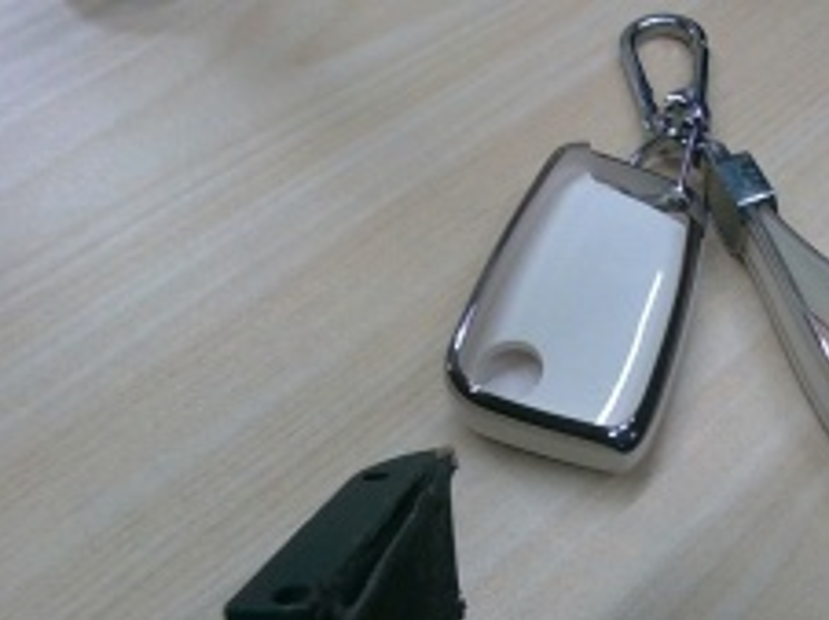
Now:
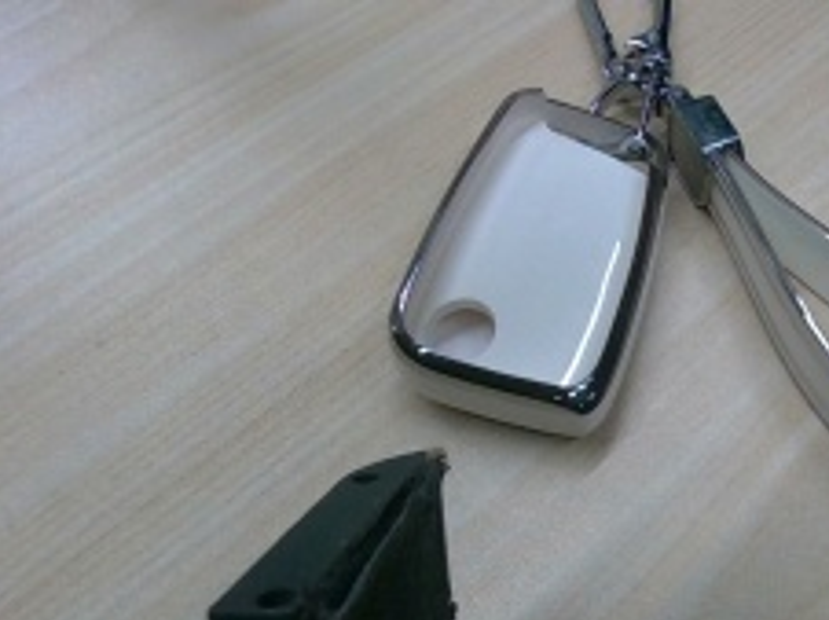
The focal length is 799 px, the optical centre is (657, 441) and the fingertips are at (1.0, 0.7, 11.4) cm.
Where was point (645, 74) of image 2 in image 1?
[684, 129]
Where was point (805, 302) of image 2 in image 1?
out of view
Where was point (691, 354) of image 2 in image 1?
[724, 395]
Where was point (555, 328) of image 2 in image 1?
[597, 370]
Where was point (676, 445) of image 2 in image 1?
[710, 482]
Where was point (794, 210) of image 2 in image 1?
[822, 262]
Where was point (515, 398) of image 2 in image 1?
[557, 434]
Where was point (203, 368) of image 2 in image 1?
[268, 399]
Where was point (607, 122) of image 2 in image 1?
[647, 174]
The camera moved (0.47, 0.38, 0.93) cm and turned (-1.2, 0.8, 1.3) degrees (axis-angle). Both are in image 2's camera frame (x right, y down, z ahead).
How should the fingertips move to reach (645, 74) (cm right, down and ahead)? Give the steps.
In image 1: (684, 129)
Lens distortion: small
Without the rotation = (684, 129) rotated by (1.2, -0.8, -1.3) degrees = (666, 109)
Shift in y = 109 - 74 = 35 px
Pixels from centre = 109 - 441 = -332 px
Depth = (focal length * move down - pixels from centre * move ahead) / shift = (799 * 0.38 - (-332) * 0.93) / 35 = (303.62 - (-308.76)) / 35 = 612.38 / 35 = 17.5 cm
Right of the camera = (x - centre x) * depth / focal length = (645 - 657) * 17.5 / 799 = -0.3 cm
Down from the camera = (y - centre y) * depth / focal length = (74 - 441) * 17.5 / 799 = -8.0 cm
From the fingertips = (right, down, depth) - fingertips = (-0.3, -8.0, 17.5) - (1.0, 0.7, 11.4) = (-1.3, -8.7, 6.1) cm
Between the fingers? no
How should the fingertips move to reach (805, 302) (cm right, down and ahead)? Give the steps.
In image 1: out of view, so can't triangulate
Estimated depth ≈ 14.3 cm
Right of the camera = (x - centre x) * depth / focal length = (805 - 657) * 14.3 / 799 = 2.6 cm
Down from the camera = (y - centre y) * depth / focal length = (302 - 441) * 14.3 / 799 = -2.5 cm
From the fingertips = (right, down, depth) - fingertips = (2.6, -2.5, 14.3) - (1.0, 0.7, 11.4) = (1.6, -3.2, 2.9) cm
Between the fingers? no
